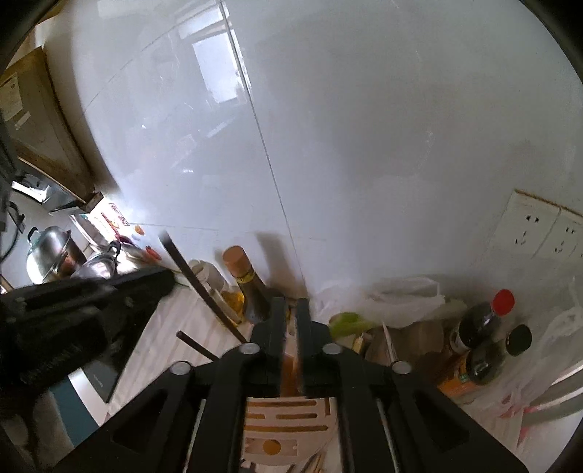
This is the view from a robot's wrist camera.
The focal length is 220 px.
Q1. Depth reading at the cream utensil holder at column 287, row 422? A rough figure will do. Reply in plain English.
A1. Somewhere near 174 mm.

Q2. Quick one: the surface at column 454, row 118 nearer the lens than the surface at column 317, row 228? (Y/N)
A2. Y.

Q3. Does the surface at column 299, row 222 lie farther from the camera than the surface at column 192, row 356? (Y/N)
A3. N.

Q4. Along the viewing direction, how far away is the surface at column 479, row 187? A rough figure will do. Reply in plain English.
A4. The depth is 151 mm.

Q5. Taking the surface at column 222, row 228 as the reference, how far behind it is the surface at column 138, row 372 in depth? A rough figure will do. Reply in plain English.
A5. The surface at column 138, row 372 is 75 mm farther back.

Q6. How far off is the cream utensil holder at column 287, row 422 from the surface at column 454, row 118? A rough figure will do. Reply in plain English.
A6. It comes to 310 mm.

Q7. What is the true 3D distance from the surface at column 222, row 228 to the surface at column 138, row 372? A rough figure will do. Reply in plain English.
A7. About 457 mm apart.

